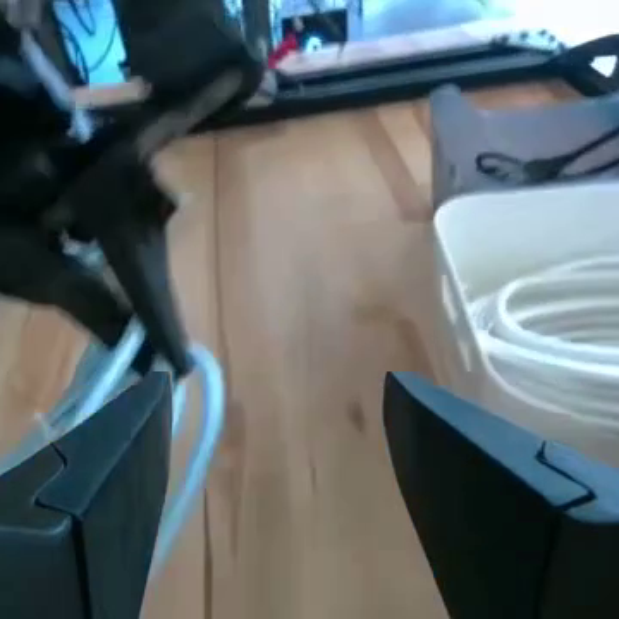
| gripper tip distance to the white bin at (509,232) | 241 millimeters |
